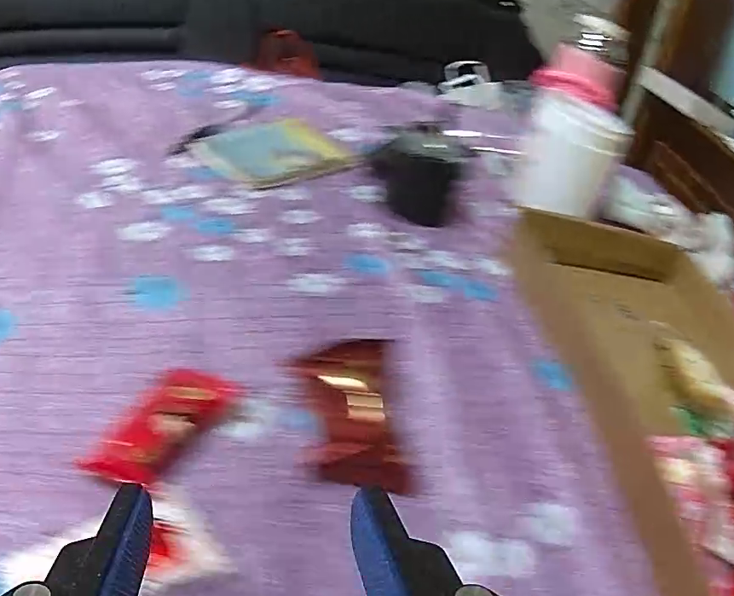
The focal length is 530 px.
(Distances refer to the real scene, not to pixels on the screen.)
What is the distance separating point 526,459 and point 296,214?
212 millimetres

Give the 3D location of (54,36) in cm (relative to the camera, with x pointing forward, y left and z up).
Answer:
(105.0, 74.4, 70.8)

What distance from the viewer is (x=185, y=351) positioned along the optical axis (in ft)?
0.75

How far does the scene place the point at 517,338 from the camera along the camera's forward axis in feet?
0.99

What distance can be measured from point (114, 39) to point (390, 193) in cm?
112.8

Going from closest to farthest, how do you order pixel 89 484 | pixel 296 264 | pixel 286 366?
pixel 89 484 < pixel 286 366 < pixel 296 264

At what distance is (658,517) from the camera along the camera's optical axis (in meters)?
0.20

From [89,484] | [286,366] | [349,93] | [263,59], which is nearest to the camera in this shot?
[89,484]

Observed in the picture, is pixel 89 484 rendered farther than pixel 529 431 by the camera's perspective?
No

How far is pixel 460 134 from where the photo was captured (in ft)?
1.78

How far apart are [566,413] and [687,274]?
24.3 cm

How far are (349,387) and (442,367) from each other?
73 mm

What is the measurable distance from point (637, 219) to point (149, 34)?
118.7 cm

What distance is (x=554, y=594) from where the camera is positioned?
186 mm

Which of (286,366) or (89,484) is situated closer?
(89,484)

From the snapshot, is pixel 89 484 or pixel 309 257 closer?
pixel 89 484

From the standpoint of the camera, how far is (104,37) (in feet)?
3.59

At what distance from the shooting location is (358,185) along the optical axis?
402 millimetres

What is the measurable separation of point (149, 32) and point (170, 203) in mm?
1095

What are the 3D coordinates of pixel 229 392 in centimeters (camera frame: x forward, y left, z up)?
(21.1, 5.7, -3.9)

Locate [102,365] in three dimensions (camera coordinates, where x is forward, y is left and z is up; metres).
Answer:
(0.209, 0.116, -0.029)

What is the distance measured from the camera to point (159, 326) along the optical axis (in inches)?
9.27

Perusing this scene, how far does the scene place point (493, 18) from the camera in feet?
4.50
